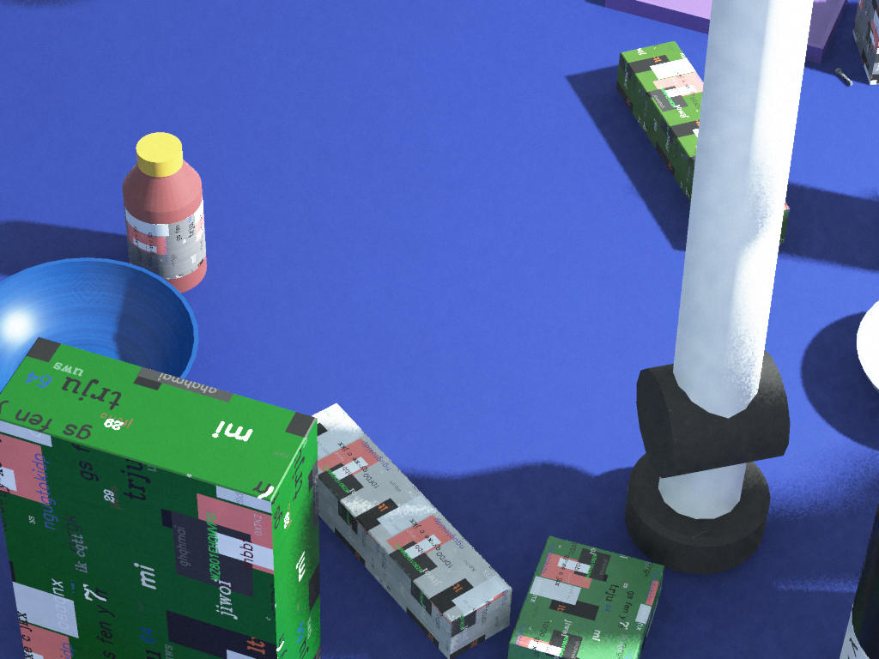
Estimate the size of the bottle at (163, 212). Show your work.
Actual size ≈ 10.8 cm
Edges: (157, 132), (169, 283)
Apparent size = √((169 − 157)² + (283 − 132)²) = 151 px
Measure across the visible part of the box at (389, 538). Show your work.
Actual size ≈ 5.6 cm
Edges: (363, 563), (430, 503)
Apparent size = √((430 − 363)² + (563 − 503)²) = 90 px
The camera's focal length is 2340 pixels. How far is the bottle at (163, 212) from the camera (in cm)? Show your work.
Distance from the camera = focal length × actual size / apparent size = 2340 × 10.8 / 151 = 167.4 cm
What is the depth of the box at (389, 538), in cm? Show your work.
Distance from the camera = focal length × actual size / apparent size = 2340 × 5.6 / 90 = 145.6 cm
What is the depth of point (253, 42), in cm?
179.9
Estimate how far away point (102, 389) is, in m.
1.245
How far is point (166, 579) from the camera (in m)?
1.275
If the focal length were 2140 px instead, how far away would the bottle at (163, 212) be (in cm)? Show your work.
Distance from the camera = focal length × actual size / apparent size = 2140 × 10.8 / 151 = 153.1 cm
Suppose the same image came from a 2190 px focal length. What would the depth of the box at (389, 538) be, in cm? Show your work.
Distance from the camera = focal length × actual size / apparent size = 2190 × 5.6 / 90 = 136.3 cm
